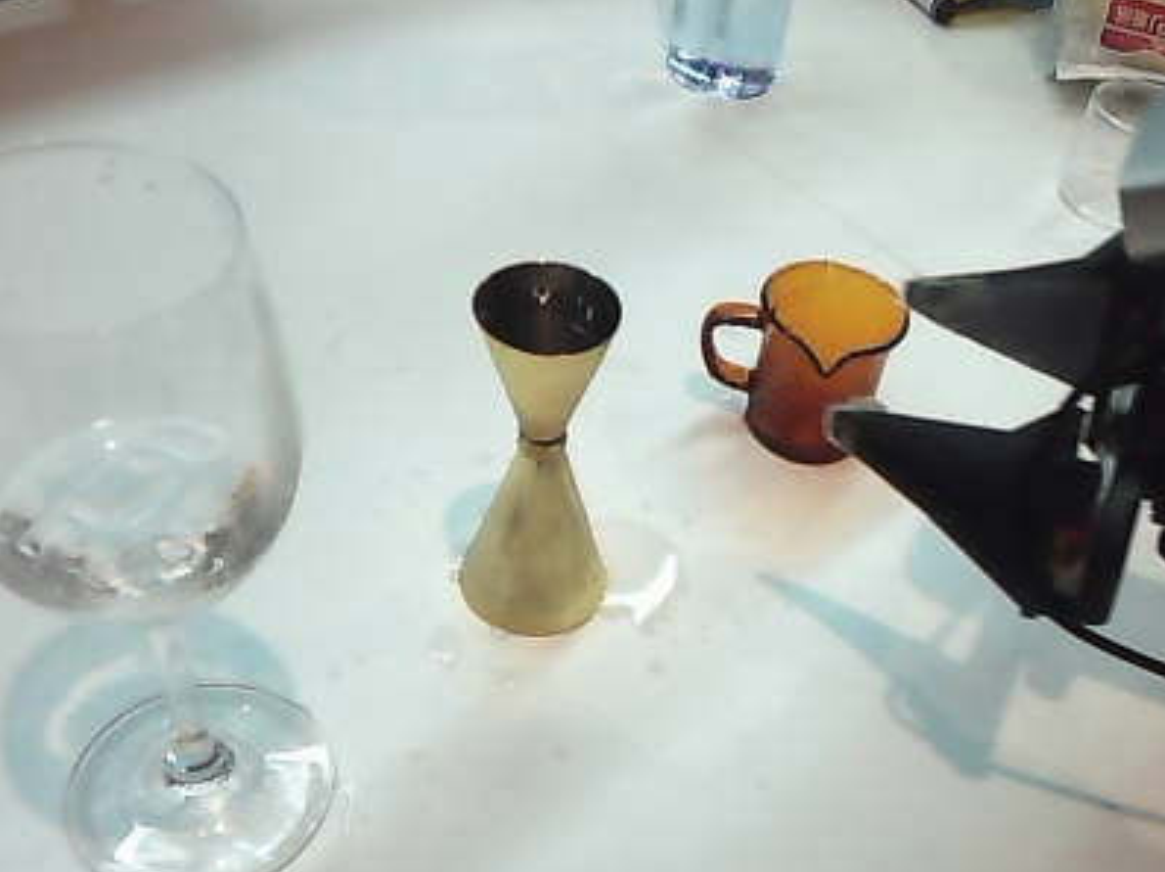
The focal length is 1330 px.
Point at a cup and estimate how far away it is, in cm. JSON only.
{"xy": [826, 318], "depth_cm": 51.6}
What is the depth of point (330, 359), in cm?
52.9
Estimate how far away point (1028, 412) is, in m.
0.582
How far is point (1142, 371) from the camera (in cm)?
39.0
